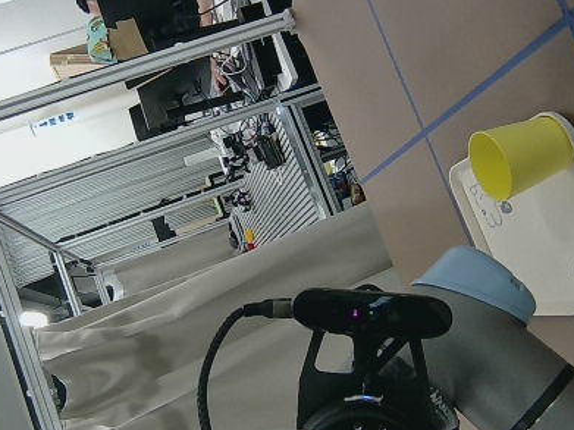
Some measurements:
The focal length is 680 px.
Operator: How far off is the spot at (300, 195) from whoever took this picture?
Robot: Estimated at 215.9 centimetres.
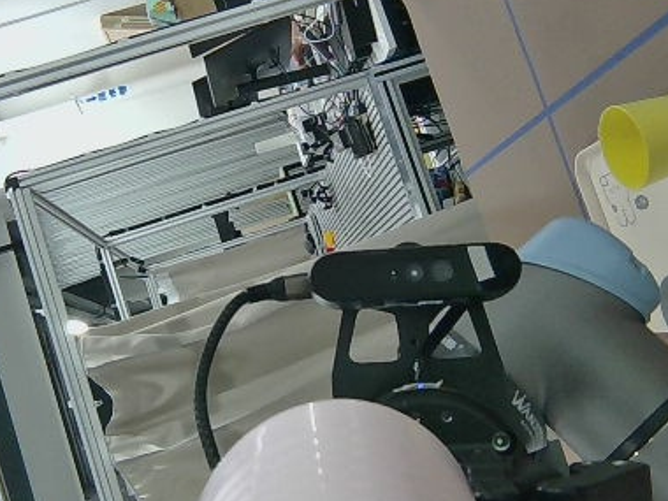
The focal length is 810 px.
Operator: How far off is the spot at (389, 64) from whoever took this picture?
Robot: Estimated at 209.0 centimetres.
